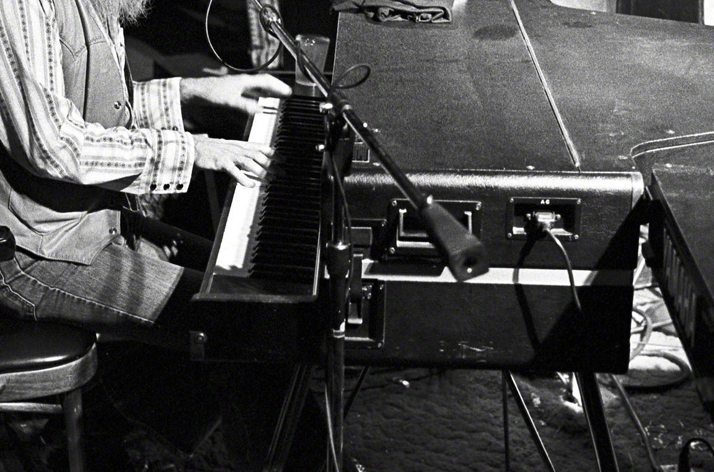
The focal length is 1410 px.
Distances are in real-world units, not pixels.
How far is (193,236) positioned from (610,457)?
1.15 meters

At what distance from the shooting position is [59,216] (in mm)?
2701

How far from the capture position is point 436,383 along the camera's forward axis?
3.60 meters

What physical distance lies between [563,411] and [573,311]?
1305 mm

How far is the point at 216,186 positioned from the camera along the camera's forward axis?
12.1ft

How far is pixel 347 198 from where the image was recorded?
212 cm

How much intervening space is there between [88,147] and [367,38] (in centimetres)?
78

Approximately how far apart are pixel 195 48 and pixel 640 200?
4325 millimetres

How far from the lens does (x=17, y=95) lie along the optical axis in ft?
8.15

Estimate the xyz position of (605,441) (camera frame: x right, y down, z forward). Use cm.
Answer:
(38, 32, 225)

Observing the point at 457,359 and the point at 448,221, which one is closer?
the point at 448,221

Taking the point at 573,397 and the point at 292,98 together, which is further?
the point at 573,397

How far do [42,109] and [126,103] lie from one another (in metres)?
0.33

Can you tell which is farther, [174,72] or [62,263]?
[174,72]

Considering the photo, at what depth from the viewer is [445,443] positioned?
331 centimetres

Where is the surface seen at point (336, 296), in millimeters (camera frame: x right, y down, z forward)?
(-31, 86, 2038)

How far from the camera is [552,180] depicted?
7.05ft

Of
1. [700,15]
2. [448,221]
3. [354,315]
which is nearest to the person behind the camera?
[448,221]

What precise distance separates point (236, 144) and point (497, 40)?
0.78 m

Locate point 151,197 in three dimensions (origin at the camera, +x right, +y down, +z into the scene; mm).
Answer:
(-496, -92, 3375)

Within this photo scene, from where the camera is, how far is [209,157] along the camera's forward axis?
8.18ft

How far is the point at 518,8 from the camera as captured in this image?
3355mm

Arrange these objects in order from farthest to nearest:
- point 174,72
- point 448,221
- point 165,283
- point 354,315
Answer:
1. point 174,72
2. point 165,283
3. point 354,315
4. point 448,221
